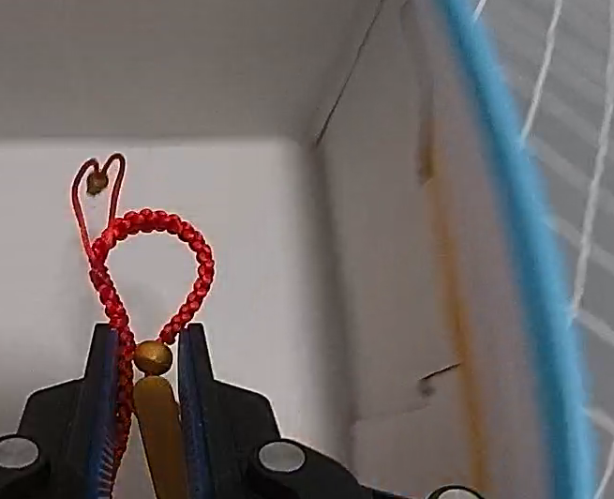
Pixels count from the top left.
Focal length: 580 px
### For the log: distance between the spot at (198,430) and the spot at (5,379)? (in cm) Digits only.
12.5

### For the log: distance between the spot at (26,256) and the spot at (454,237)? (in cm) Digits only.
14.7

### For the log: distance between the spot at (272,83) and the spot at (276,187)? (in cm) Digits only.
4.5

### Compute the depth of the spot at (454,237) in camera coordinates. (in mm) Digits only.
135

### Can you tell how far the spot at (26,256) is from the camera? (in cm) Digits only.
19.1

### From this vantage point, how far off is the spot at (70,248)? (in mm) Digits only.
197

